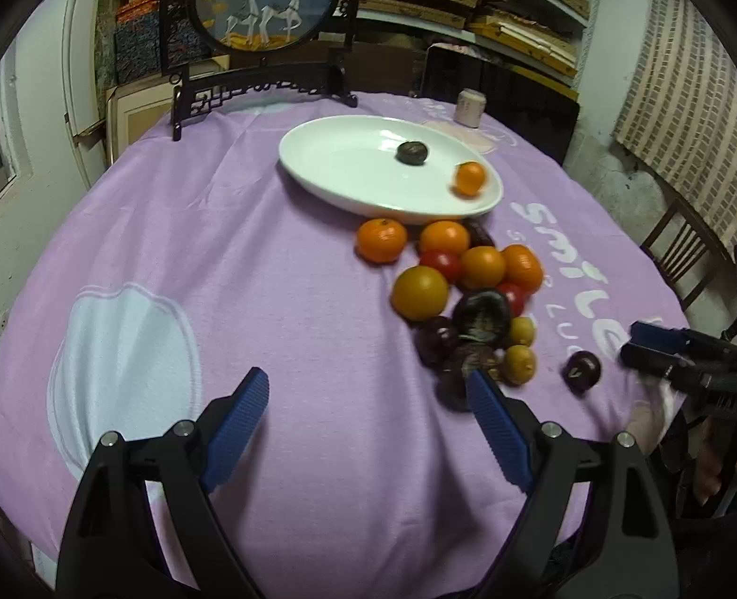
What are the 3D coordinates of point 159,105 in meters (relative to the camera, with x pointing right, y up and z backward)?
(-0.921, 0.844, -0.797)

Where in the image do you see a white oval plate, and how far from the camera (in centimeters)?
(348, 172), 30.1 centimeters

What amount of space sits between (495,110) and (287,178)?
1.357 metres

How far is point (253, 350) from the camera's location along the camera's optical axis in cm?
16.0

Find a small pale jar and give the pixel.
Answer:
(469, 107)

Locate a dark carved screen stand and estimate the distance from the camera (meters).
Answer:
(254, 87), 0.437 meters

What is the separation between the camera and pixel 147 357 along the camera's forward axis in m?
0.137

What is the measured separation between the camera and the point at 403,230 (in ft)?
0.721

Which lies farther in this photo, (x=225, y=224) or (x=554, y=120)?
(x=554, y=120)

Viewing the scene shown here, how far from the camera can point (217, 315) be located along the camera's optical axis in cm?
16.7

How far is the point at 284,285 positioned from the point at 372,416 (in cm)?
10.5

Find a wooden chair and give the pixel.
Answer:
(683,257)

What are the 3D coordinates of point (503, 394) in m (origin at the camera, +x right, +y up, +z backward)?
(0.047, -0.034, -0.090)

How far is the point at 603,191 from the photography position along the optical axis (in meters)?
1.156

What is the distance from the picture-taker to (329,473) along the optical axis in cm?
12.3

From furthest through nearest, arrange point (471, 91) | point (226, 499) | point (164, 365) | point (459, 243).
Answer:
point (471, 91)
point (459, 243)
point (164, 365)
point (226, 499)

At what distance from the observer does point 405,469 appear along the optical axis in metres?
0.128

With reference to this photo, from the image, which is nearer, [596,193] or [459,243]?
[459,243]

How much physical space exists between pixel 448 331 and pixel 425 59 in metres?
1.299

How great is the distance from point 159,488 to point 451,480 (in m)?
0.152

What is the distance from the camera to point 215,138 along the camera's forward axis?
1.183ft

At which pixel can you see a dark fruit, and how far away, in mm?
(412, 153), 324 mm
